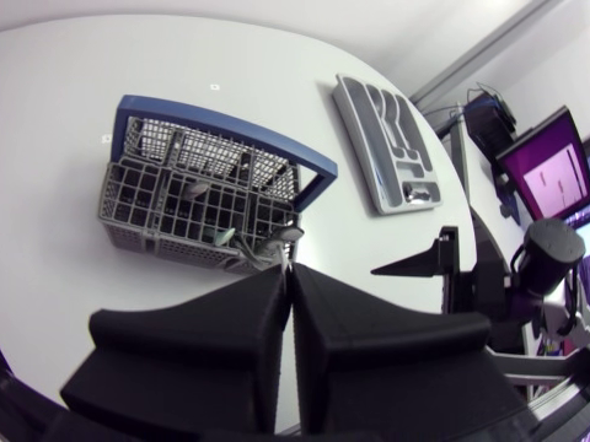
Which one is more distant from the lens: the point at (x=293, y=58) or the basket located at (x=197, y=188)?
the point at (x=293, y=58)

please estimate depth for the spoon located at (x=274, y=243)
about 29.2 centimeters

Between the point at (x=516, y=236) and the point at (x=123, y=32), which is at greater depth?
the point at (x=516, y=236)

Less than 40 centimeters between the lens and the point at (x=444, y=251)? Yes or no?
yes

